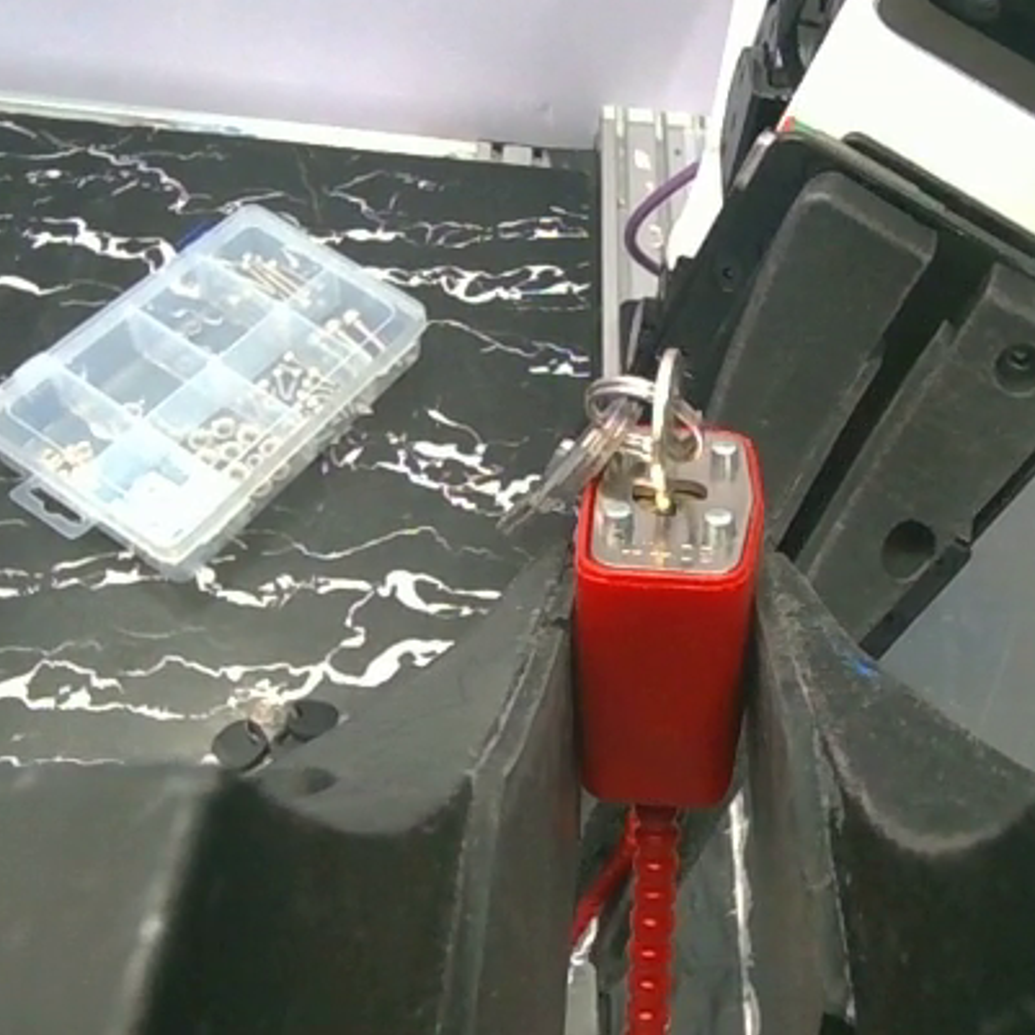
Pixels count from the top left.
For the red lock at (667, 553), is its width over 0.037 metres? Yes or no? No
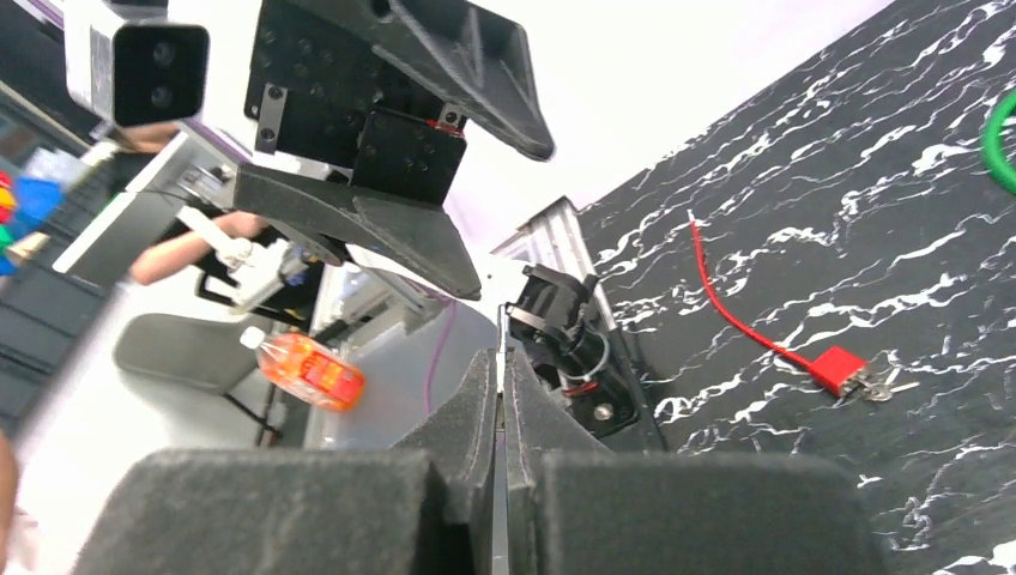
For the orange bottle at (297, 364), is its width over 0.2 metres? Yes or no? No
